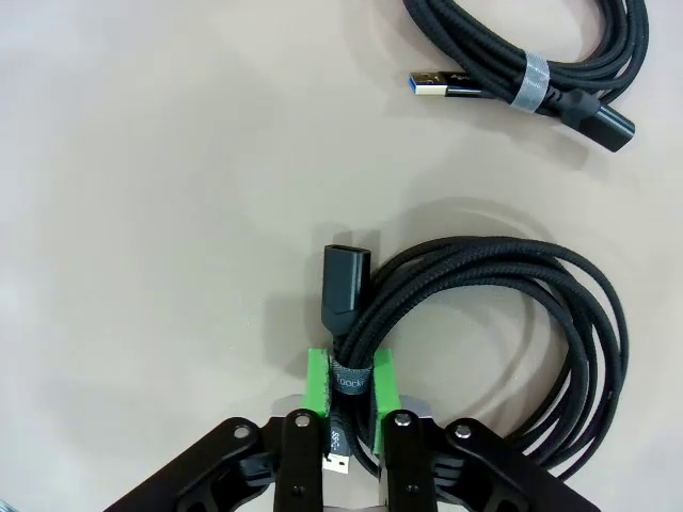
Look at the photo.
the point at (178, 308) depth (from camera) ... 160 millimeters
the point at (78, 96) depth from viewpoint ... 143 millimeters
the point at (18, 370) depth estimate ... 174 millimeters
